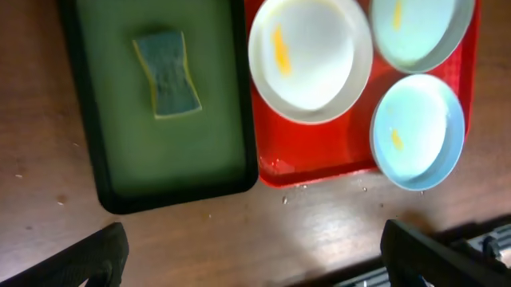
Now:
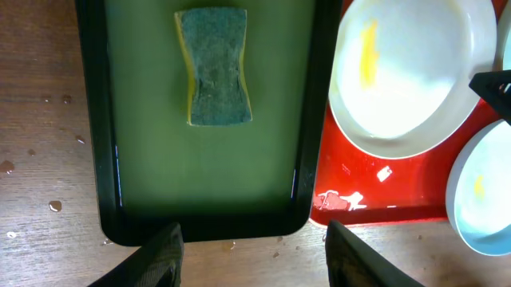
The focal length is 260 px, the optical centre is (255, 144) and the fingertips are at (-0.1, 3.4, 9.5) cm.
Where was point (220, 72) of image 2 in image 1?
[170, 76]
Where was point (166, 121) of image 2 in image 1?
[139, 117]
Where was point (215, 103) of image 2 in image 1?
[170, 98]
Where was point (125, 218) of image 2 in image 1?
[117, 200]
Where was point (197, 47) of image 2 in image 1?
[152, 61]
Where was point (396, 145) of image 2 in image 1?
[322, 112]
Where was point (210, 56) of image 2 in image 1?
[162, 66]
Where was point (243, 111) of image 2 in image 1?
[192, 100]
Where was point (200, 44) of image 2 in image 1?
[153, 59]
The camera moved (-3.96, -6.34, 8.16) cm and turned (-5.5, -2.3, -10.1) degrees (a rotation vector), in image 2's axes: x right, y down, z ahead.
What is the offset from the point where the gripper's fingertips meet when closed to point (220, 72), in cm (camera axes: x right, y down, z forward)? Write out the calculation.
Same point in image 1: (170, 76)
Lens distortion: small
With the camera's turn undone = (170, 76) rotated by (5.5, 2.3, 10.1) degrees = (194, 36)
Parallax in y = 36 - 72 = -36 px
Pixels from centre = 36 - 144 = -108 px
Depth = (focal length * move down - pixels from centre * move ahead) / parallax = (260 * (-6.34) - (-108) * 8.16) / (-36) = (-1648.4 - (-881.28)) / (-36) = -767.12 / (-36) = 21.3 cm
Right of the camera = (x - centre x) * depth / focal length = (220 - 255) * 21.3 / 260 = -2.9 cm
Down from the camera = (y - centre y) * depth / focal length = (72 - 144) * 21.3 / 260 = -5.9 cm
Offset = (right, down, depth) - fingertips = (-2.9, -5.9, 21.3) - (-0.1, 3.4, 9.5) = (-2.8, -9.3, 11.8) cm
Would the fingertips close on that exact spot? no
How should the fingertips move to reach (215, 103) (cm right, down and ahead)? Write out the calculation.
Same point in image 1: (170, 98)
Lens distortion: small
With the camera's turn undone = (170, 98) rotated by (5.5, 2.3, 10.1) degrees = (191, 59)
Parallax in y = 59 - 103 = -44 px
Pixels from centre = 59 - 144 = -85 px
Depth = (focal length * move down - pixels from centre * move ahead) / parallax = (260 * (-6.34) - (-85) * 8.16) / (-44) = (-1648.4 - (-693.6)) / (-44) = -954.8 / (-44) = 21.7 cm
Right of the camera = (x - centre x) * depth / focal length = (215 - 255) * 21.7 / 260 = -3.3 cm
Down from the camera = (y - centre y) * depth / focal length = (103 - 144) * 21.7 / 260 = -3.4 cm
Offset = (right, down, depth) - fingertips = (-3.3, -3.4, 21.7) - (-0.1, 3.4, 9.5) = (-3.2, -6.8, 12.2) cm
Would the fingertips close on that exact spot? no
